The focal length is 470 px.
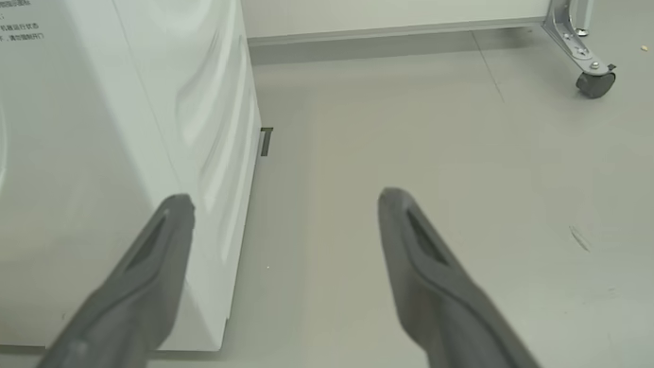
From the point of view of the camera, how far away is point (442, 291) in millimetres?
89

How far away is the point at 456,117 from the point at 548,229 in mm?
262

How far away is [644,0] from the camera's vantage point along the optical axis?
3.620 feet

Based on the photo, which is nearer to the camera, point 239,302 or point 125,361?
point 125,361

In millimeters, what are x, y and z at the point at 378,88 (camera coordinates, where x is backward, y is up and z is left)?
(-931, 188, -101)

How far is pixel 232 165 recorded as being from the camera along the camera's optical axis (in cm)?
59.8

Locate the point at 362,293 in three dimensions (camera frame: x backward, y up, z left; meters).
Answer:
(-0.615, -0.138, -0.043)

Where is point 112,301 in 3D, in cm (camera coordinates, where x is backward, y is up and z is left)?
(-7.7, -2.0, 3.6)

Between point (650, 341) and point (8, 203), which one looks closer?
point (8, 203)

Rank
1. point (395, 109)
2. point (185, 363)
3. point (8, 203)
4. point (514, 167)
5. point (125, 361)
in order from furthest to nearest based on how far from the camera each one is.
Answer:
point (395, 109)
point (514, 167)
point (185, 363)
point (8, 203)
point (125, 361)

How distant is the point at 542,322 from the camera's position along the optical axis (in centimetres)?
57.9

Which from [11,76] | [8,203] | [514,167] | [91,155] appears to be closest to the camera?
[11,76]

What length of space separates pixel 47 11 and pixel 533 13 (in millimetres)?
915

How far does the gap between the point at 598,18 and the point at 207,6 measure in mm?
945

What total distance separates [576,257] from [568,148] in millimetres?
217

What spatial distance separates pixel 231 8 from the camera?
0.600 metres

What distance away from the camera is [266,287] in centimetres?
62.8

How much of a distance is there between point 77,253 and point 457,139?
61.3 cm

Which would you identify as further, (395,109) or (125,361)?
(395,109)

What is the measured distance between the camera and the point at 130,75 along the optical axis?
31.0 cm

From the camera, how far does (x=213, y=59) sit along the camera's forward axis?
51.1cm

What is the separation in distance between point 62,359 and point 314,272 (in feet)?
1.910

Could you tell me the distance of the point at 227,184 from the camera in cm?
57.5
